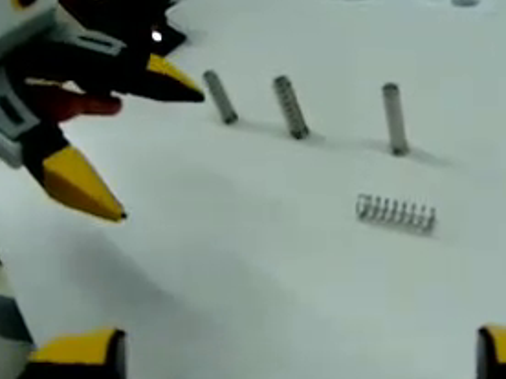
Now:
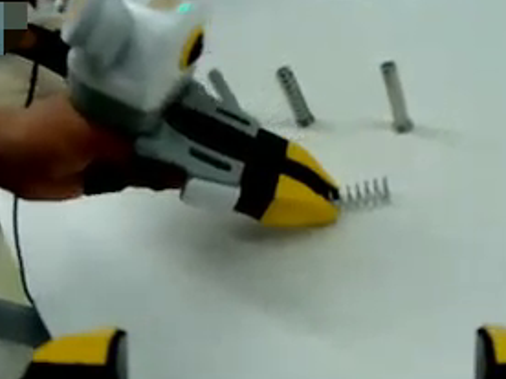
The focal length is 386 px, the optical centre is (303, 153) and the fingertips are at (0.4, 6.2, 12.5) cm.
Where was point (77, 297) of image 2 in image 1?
[60, 291]
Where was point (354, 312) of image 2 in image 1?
[349, 324]
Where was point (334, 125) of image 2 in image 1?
[329, 140]
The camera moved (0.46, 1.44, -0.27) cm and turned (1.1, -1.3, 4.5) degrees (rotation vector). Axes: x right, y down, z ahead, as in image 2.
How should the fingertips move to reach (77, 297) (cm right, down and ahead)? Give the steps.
In image 1: (60, 291)
Lens distortion: too large to triangulate
Depth ≈ 28.0 cm
Right of the camera ≈ -19.8 cm
Down from the camera ≈ 12.6 cm
From the fingertips = (right, down, depth) − fingertips = (-19.8, 12.6, 28.0) − (0.4, 6.2, 12.5) = (-20.2, 6.4, 15.5) cm
Is that point where the fingertips would close? no
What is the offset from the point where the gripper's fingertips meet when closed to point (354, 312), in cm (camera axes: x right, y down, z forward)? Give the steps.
In image 1: (349, 324)
Lens distortion: too large to triangulate
Depth ≈ 20.0 cm
Right of the camera ≈ 2.9 cm
Down from the camera ≈ 8.8 cm
From the fingertips = (right, down, depth) − fingertips = (2.9, 8.8, 20.0) − (0.4, 6.2, 12.5) = (2.5, 2.6, 7.5) cm
Is that point where the fingertips would close? no
